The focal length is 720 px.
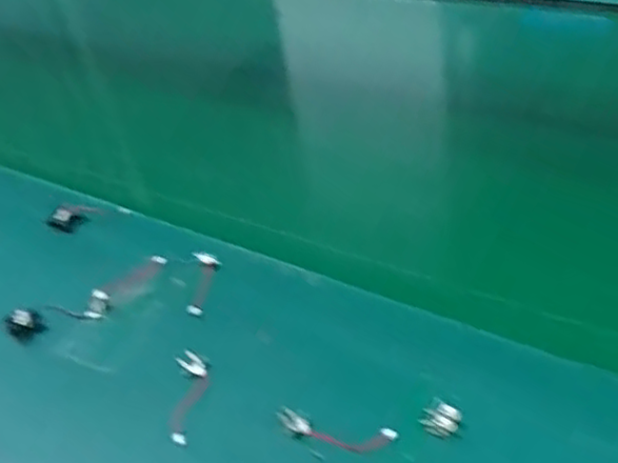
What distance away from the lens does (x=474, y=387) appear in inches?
15.60

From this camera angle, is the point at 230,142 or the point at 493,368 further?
the point at 230,142

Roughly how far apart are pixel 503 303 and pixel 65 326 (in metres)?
0.717

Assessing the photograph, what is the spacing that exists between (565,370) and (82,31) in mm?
1578

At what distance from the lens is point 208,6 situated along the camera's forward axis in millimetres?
1761

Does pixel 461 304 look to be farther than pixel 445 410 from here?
Yes

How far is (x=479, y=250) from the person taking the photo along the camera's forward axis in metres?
1.073

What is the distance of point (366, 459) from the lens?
1.245 ft

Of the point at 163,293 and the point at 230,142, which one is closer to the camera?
the point at 163,293

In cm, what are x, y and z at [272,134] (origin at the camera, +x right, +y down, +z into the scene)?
(-10.2, -27.0, 198.9)

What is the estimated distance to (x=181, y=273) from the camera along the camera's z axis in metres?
0.535

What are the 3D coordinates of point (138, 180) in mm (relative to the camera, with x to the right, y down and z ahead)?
(-462, -138, 1952)

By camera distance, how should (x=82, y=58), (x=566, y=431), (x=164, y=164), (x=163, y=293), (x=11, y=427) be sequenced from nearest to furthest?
(x=566, y=431)
(x=163, y=293)
(x=11, y=427)
(x=82, y=58)
(x=164, y=164)

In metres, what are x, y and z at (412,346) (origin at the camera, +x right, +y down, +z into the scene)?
(0.062, 0.069, 0.429)

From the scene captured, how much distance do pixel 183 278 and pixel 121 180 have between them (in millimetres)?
1483

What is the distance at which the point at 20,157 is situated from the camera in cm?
185.3

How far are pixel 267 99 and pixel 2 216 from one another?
4.667 feet

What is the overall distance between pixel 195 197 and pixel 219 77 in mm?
332

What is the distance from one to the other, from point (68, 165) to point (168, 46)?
16.57 inches

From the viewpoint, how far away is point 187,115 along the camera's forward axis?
6.298 feet

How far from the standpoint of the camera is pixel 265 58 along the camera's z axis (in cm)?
194.3

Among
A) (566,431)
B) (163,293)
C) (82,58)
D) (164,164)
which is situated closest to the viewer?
(566,431)

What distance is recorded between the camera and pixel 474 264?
1.076 m
